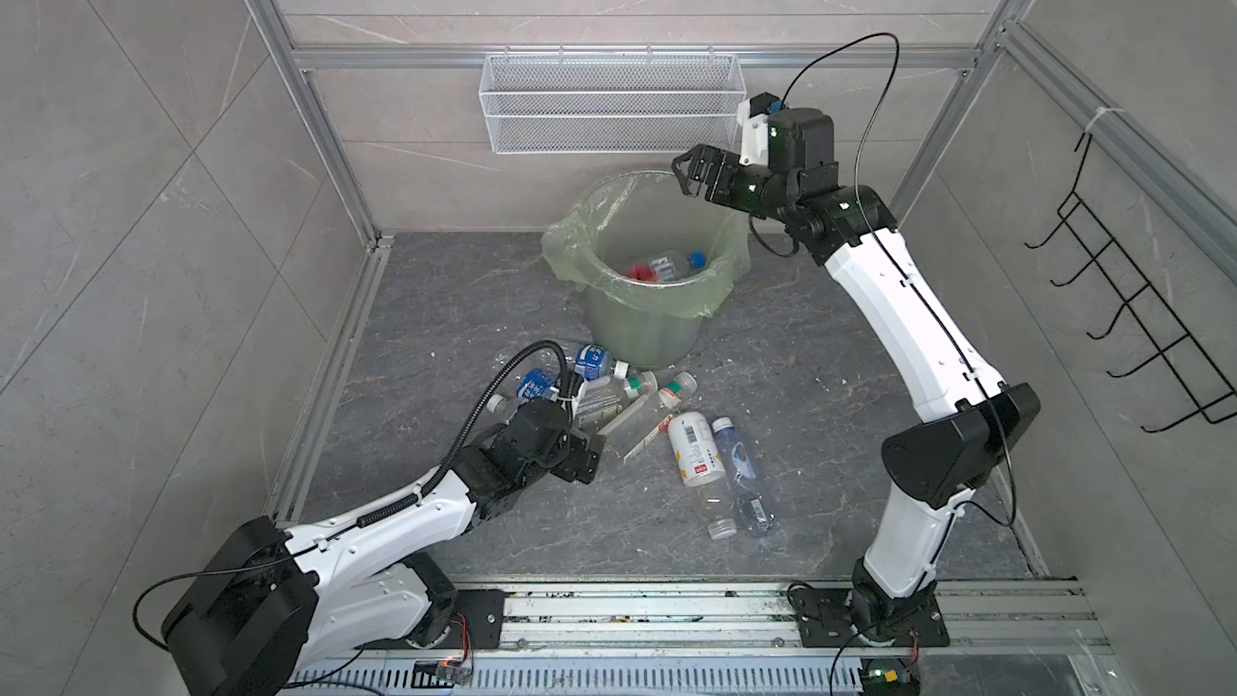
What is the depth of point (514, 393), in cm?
93.6
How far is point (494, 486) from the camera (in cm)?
60.3
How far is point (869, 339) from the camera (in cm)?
105.7
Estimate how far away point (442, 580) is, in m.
0.672
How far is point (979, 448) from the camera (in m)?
0.458
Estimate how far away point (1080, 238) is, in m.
0.774
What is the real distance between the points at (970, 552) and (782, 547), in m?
0.282
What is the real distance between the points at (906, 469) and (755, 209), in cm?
32.0
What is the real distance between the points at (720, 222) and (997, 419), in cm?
50.0
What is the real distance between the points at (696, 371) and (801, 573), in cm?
35.7
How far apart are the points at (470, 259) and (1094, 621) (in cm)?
119.0
